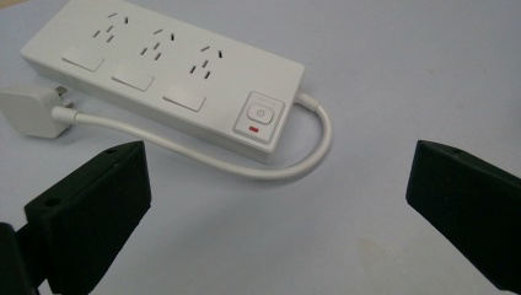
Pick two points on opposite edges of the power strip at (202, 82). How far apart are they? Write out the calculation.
Physical size ≈ 21.4 cm
Edge pixels: (46, 23), (288, 115)
Apparent size = √((288 − 46)² + (115 − 23)²) = 259 px
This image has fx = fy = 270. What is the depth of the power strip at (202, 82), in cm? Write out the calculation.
Depth = focal length × physical size / apparent size = 270 × 21.4 / 259 = 22.3 cm
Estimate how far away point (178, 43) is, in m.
0.222
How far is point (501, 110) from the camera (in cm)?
25.2
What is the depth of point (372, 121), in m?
0.235
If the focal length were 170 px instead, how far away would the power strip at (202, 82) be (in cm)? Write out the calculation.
Depth = focal length × physical size / apparent size = 170 × 21.4 / 259 = 14.0 cm
